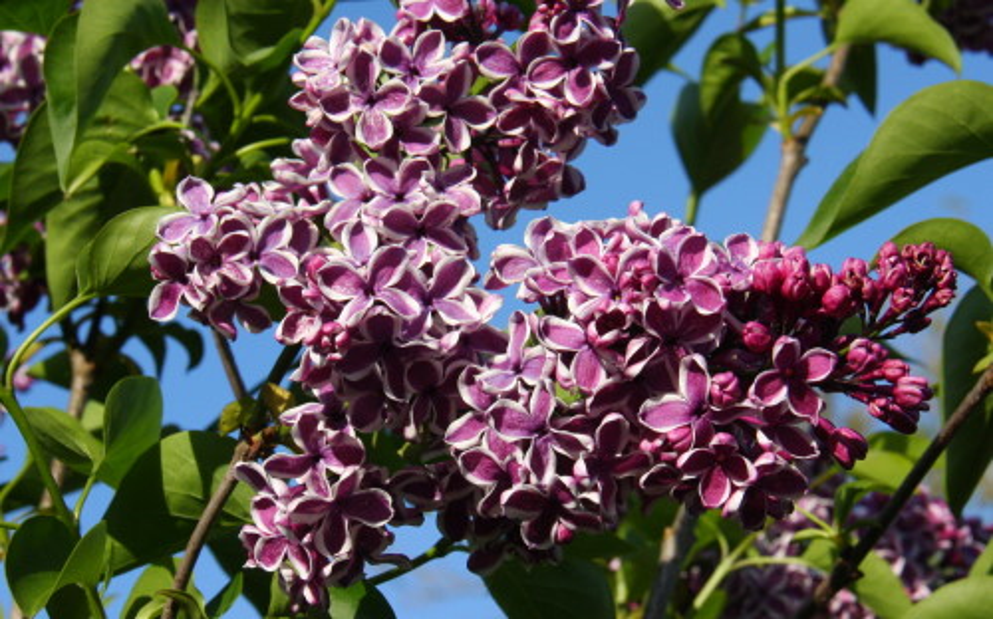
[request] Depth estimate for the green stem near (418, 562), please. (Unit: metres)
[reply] around 0.451 metres
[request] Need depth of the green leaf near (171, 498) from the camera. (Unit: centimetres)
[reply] around 45.8 centimetres
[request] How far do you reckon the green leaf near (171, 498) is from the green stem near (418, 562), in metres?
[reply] around 0.054 metres
